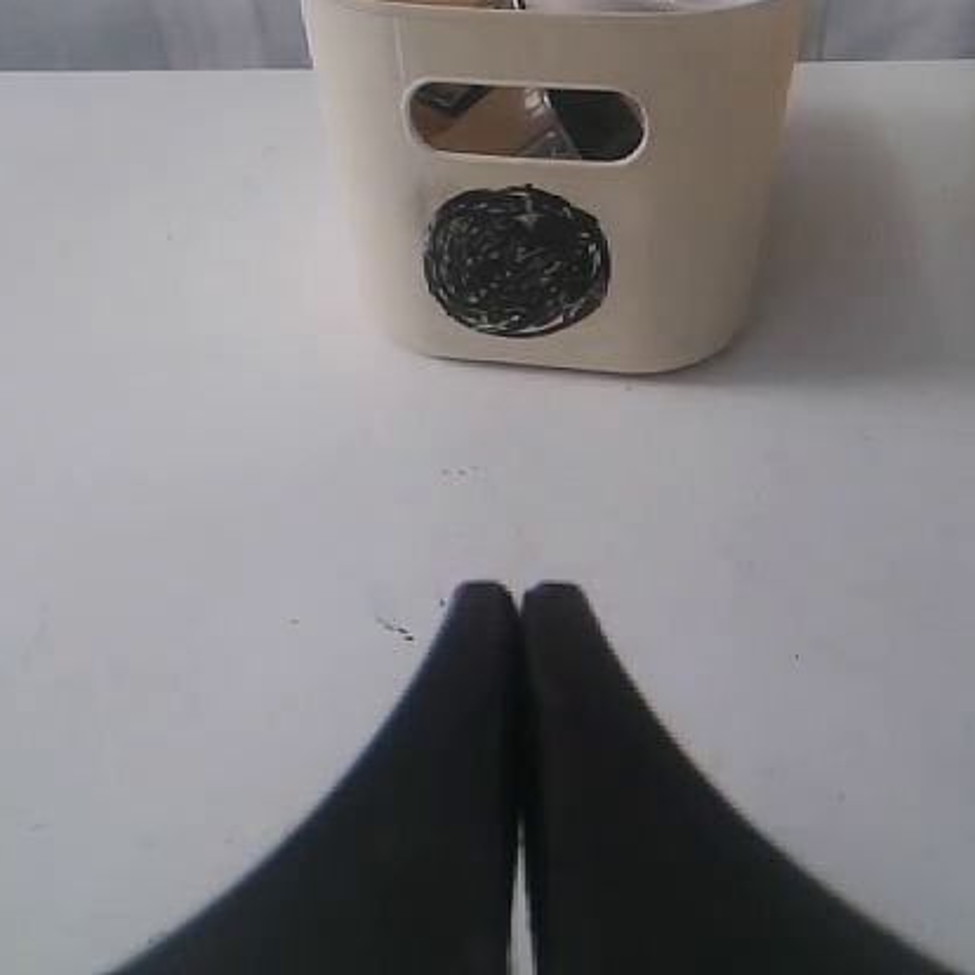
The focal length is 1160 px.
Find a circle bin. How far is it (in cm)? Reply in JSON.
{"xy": [618, 267], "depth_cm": 40.2}
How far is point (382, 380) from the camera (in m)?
0.44
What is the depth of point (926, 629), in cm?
33.3
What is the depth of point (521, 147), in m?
0.40
